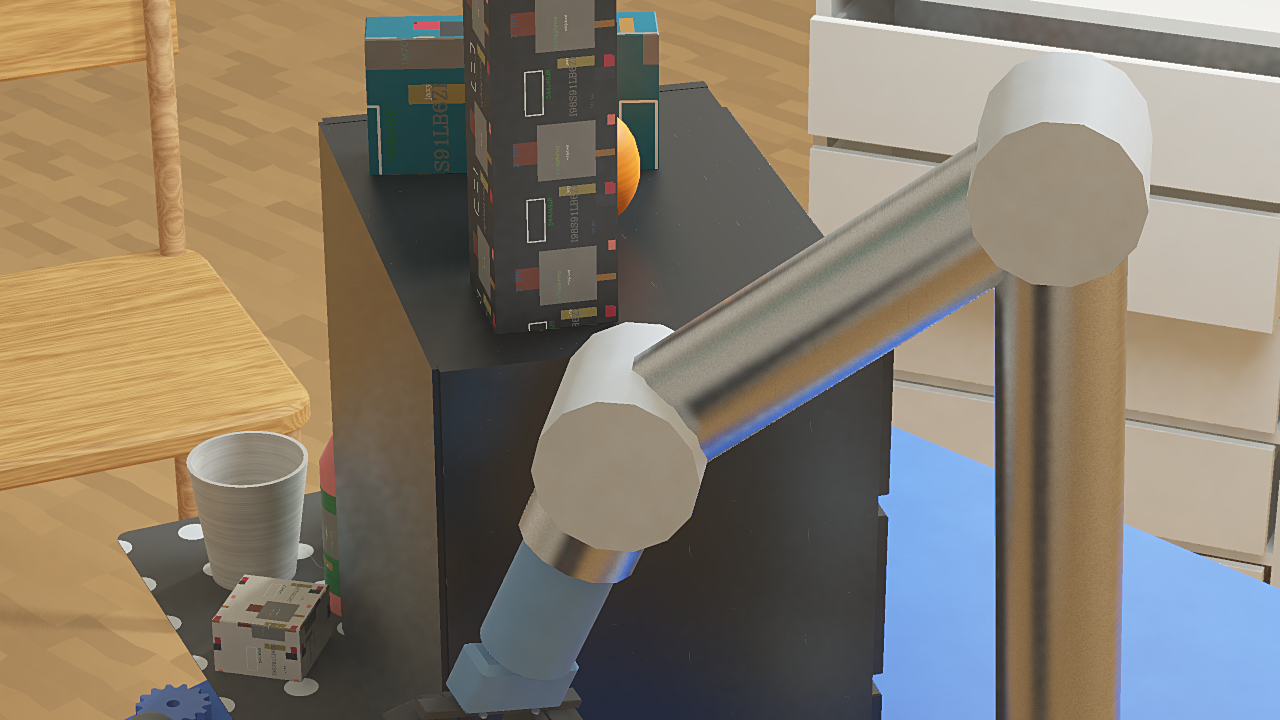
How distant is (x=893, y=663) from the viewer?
2.24 metres

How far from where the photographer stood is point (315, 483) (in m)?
4.08

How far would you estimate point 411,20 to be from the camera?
2035mm

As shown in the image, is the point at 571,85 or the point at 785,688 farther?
the point at 785,688

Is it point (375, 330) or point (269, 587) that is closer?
point (375, 330)

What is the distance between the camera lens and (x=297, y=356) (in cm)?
439.1

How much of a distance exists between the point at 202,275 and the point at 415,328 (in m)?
1.70

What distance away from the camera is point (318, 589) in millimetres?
2251

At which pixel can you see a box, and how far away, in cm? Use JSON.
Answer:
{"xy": [272, 628], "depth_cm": 220.8}

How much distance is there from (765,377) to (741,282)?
0.918 feet

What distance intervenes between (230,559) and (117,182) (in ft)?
8.74

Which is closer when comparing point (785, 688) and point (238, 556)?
point (785, 688)

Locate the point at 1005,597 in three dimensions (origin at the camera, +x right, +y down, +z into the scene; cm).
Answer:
(18.2, 11.8, 168.3)

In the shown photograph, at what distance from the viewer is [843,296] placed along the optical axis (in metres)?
1.61

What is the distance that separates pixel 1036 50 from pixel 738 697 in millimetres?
1541

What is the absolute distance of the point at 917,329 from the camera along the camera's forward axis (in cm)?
162.3

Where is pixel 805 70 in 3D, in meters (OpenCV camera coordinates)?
(0.259, -0.453, 5.299)

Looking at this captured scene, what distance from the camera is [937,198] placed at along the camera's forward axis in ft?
5.23
